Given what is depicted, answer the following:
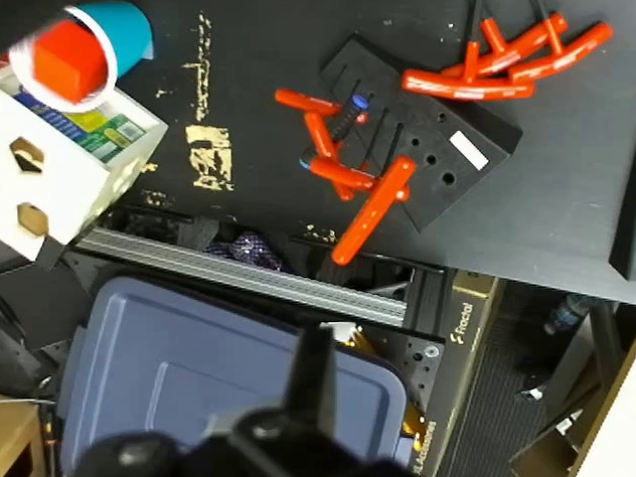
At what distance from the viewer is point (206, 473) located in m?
0.113

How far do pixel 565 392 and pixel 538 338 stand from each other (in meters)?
0.149

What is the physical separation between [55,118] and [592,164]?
1.769ft

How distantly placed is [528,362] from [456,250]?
1.046 meters

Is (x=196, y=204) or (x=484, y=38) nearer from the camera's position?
(x=484, y=38)

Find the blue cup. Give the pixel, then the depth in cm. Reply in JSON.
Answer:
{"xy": [132, 32], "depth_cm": 75.7}

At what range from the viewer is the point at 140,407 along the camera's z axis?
0.856 m

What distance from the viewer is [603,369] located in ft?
4.481

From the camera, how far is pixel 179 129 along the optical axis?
2.759ft

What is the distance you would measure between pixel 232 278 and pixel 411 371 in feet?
0.739

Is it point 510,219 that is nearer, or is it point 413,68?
point 413,68

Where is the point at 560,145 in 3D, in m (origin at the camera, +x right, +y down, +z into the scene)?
(0.252, -0.097, 0.751)

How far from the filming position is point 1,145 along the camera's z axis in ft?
2.406

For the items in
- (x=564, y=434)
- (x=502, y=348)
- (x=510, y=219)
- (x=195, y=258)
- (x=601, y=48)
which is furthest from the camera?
(x=502, y=348)

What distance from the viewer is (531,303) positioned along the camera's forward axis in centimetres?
169.5

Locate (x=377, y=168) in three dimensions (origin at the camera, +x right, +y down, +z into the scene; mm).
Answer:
(64, -74, 780)

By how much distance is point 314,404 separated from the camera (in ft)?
0.411

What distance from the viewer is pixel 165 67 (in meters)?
0.811
